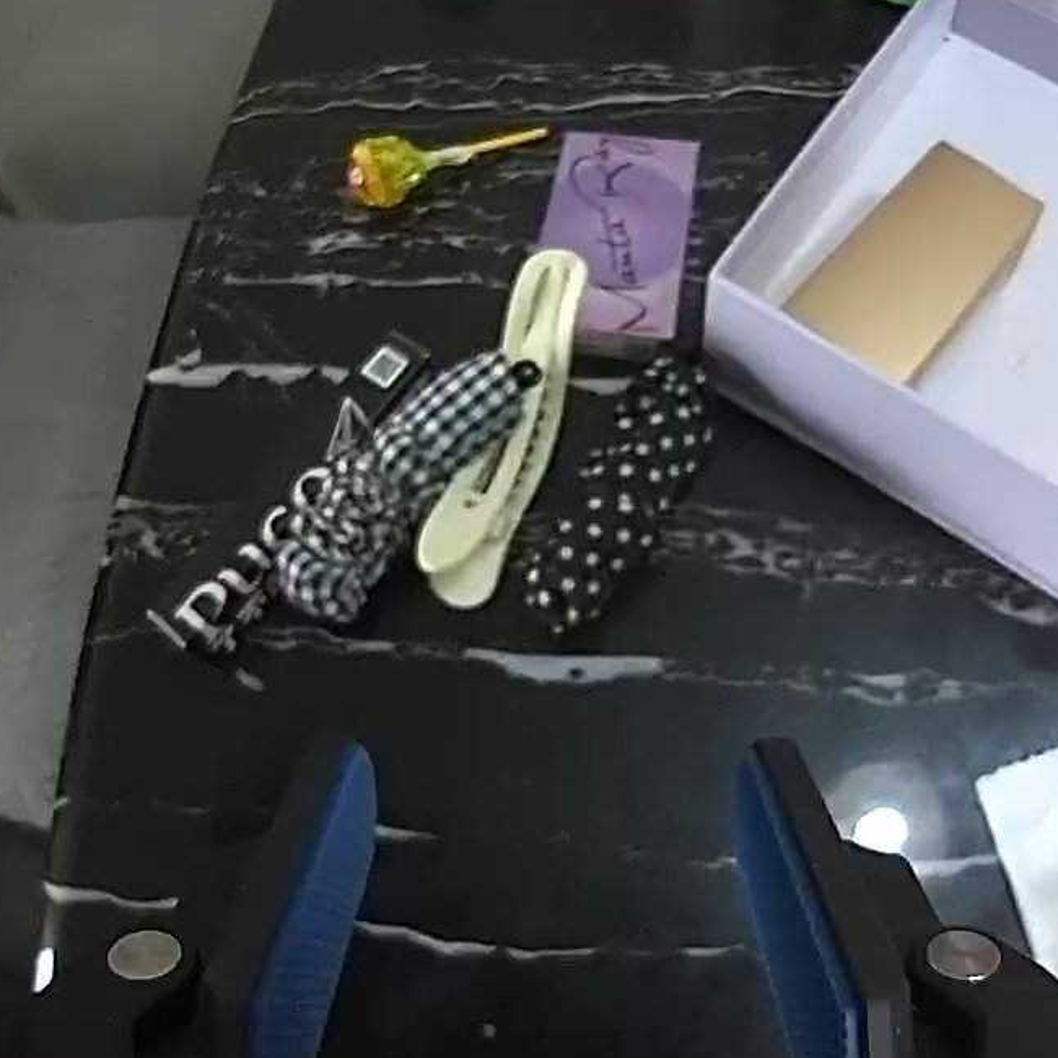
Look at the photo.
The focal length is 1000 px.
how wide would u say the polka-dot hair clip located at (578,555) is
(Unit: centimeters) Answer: 3.0 centimeters
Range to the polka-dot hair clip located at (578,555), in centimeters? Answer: 27.8 centimeters
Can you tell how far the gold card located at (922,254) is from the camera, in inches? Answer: 11.5 inches
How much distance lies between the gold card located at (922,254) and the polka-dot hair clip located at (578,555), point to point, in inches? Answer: 5.6 inches
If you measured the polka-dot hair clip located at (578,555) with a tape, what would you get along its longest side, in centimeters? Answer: 8.8 centimeters
